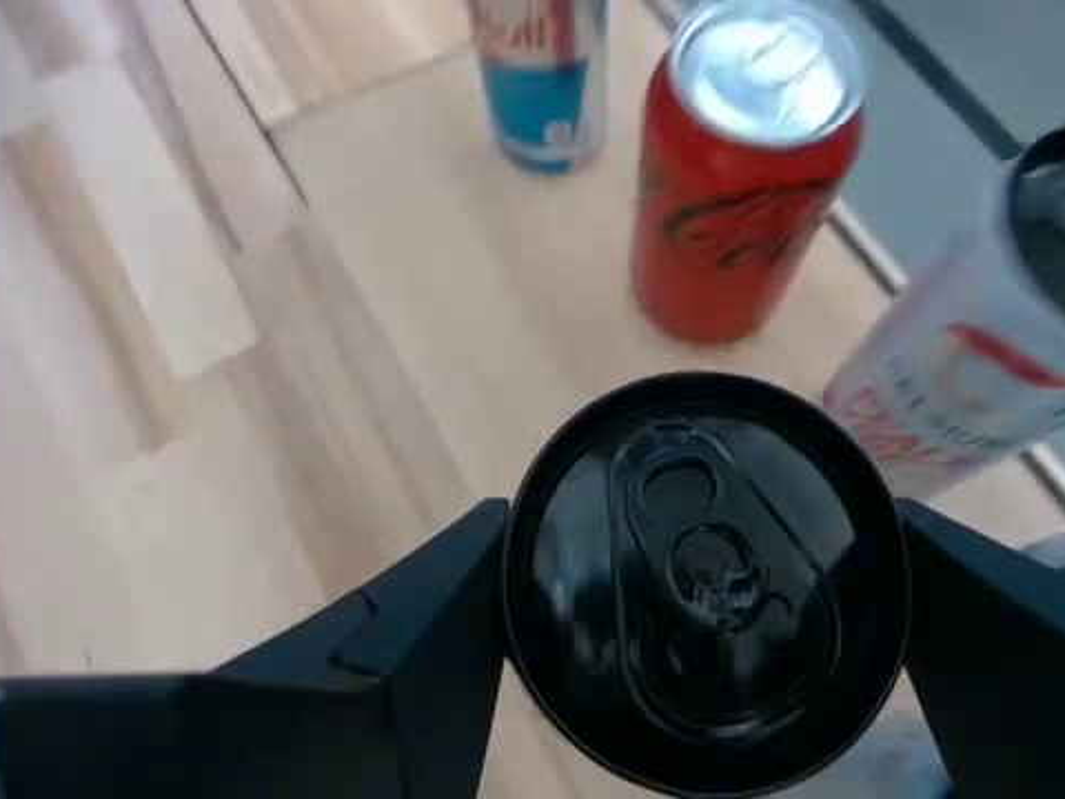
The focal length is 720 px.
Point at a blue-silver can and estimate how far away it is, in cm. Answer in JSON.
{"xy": [540, 36], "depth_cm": 25.5}
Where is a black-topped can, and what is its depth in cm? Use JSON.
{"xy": [706, 558], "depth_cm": 9.2}
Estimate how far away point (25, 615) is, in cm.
29.0
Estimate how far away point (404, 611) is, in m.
0.069
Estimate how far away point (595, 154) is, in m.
0.326
